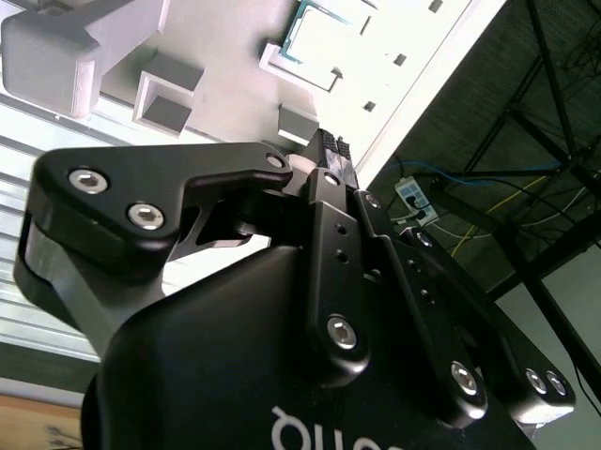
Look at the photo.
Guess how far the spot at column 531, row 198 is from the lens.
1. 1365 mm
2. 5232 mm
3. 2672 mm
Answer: 1
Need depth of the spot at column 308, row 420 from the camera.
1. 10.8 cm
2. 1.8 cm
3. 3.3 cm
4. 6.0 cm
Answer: 4
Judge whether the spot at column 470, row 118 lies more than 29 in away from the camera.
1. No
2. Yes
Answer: 2
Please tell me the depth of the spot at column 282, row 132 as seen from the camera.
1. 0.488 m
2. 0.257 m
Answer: 2
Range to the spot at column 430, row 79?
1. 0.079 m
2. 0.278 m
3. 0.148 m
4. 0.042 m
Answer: 2
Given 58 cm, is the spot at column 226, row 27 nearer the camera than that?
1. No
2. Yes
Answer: 2
